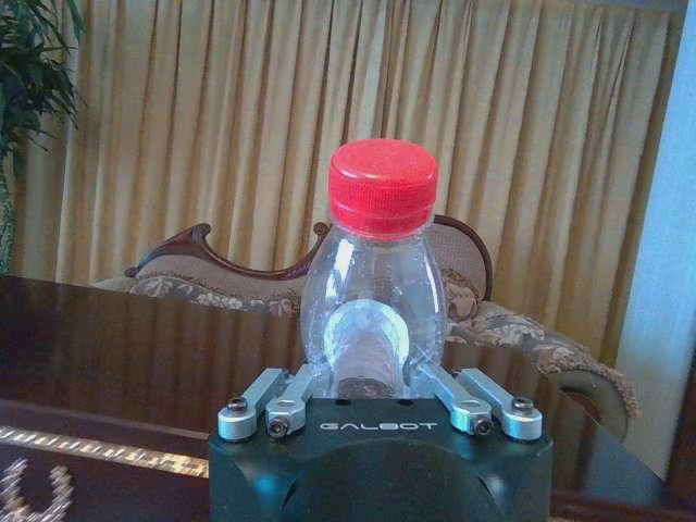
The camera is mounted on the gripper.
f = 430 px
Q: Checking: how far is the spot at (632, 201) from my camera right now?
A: ~2.38 meters
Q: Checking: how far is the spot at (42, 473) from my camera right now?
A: ~0.40 meters
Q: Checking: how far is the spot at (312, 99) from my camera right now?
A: ~2.43 meters
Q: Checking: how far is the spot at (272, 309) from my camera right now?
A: ~1.76 meters
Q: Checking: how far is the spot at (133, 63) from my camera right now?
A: ~2.46 meters
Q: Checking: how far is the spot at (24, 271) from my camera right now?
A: ~2.55 meters
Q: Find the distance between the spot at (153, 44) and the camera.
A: ~2.45 meters
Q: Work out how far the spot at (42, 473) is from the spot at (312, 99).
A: ~2.33 meters
